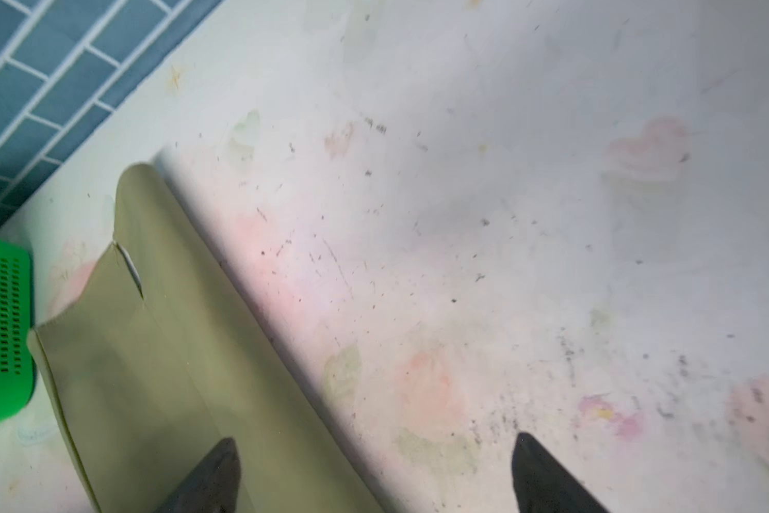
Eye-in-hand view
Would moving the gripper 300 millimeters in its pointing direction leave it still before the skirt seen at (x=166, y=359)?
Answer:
No
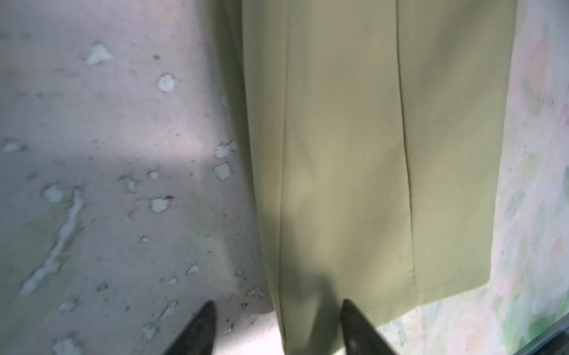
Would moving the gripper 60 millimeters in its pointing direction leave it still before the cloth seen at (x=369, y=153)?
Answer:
No
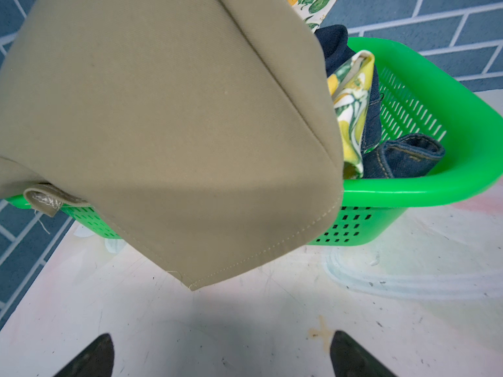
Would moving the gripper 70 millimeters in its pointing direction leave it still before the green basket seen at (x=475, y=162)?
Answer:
No
